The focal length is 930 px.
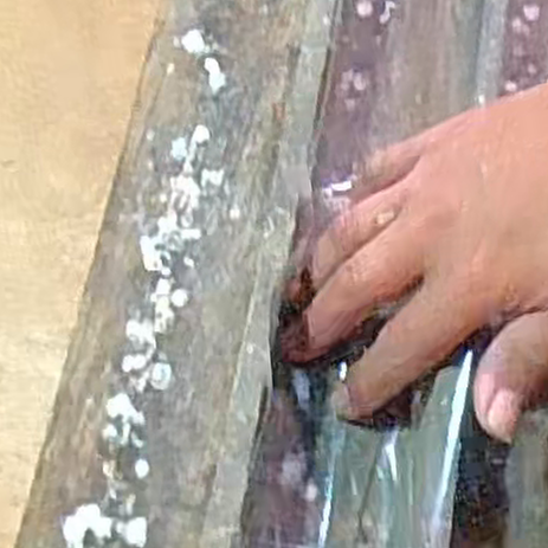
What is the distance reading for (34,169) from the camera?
1.584 feet

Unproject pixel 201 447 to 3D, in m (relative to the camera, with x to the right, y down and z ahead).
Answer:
(-0.029, 0.071, 0.381)

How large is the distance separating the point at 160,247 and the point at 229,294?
37 millimetres

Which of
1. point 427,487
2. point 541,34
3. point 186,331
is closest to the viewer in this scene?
point 427,487

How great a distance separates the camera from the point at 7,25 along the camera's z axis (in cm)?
51.2

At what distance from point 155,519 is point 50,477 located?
0.045 metres

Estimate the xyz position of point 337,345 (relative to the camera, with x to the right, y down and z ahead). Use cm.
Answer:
(2.6, 2.9, 38.3)

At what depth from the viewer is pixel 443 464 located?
345 mm

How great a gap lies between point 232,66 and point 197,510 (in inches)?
8.02

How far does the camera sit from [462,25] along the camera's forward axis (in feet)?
1.457

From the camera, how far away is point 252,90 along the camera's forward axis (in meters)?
0.435

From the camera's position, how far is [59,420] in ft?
1.246

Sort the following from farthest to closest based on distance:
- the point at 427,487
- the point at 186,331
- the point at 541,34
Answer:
the point at 541,34
the point at 186,331
the point at 427,487

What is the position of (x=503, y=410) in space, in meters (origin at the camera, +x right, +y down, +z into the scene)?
(0.081, 0.048, 0.325)

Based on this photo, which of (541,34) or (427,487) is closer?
(427,487)

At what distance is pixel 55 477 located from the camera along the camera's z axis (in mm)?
374

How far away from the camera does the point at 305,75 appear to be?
39.0cm

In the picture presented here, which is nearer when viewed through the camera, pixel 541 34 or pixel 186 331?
pixel 186 331

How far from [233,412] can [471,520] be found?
0.347 feet

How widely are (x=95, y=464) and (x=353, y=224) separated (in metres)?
0.142

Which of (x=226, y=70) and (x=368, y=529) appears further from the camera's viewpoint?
(x=226, y=70)

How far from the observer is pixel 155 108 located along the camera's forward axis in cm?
43.1

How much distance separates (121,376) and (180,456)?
0.042 metres
